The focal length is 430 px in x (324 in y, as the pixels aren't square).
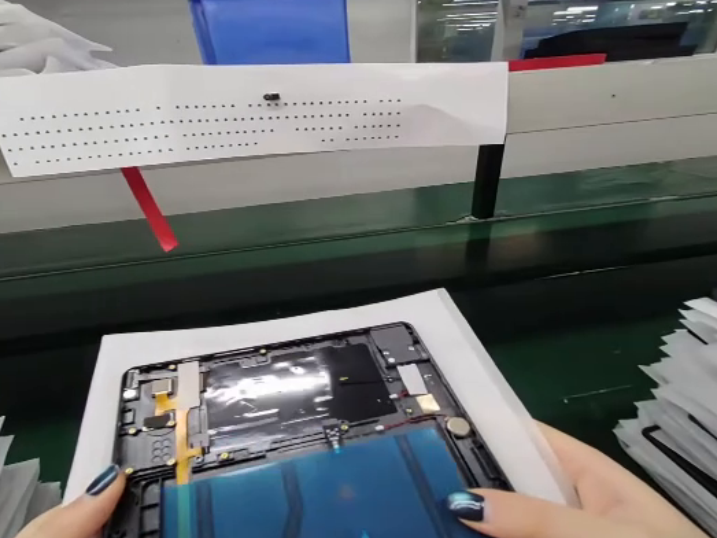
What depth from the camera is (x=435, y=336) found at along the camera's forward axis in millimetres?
241

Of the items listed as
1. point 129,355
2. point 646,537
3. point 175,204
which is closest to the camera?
point 646,537

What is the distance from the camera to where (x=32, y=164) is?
21.1 centimetres

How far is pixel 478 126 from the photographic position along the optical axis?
27.4cm

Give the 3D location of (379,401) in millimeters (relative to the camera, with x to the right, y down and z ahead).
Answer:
(10, 84, 211)

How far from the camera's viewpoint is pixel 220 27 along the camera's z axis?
50.7 cm

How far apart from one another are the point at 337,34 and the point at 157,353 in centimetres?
57.8

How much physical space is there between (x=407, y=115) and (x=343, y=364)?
0.199 m

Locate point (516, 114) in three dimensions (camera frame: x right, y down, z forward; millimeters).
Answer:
(103, -135, 281)

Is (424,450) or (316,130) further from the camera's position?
(316,130)

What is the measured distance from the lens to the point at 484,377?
0.221 metres

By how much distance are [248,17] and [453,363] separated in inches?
23.17

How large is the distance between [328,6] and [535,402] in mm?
707

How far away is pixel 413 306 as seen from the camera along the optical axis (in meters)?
0.257

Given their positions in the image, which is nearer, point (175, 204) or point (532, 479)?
point (532, 479)

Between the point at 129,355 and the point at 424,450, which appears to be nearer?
the point at 424,450

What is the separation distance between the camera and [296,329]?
0.241m

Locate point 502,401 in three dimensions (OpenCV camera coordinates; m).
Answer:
(0.067, 0.083, 0.212)

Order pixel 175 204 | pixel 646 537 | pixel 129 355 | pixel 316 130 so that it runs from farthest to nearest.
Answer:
1. pixel 175 204
2. pixel 316 130
3. pixel 129 355
4. pixel 646 537

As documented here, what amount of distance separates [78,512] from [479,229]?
114.5 centimetres

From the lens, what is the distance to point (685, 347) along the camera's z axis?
38.8 centimetres

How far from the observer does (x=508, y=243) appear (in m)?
1.160

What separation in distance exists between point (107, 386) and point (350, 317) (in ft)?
0.437
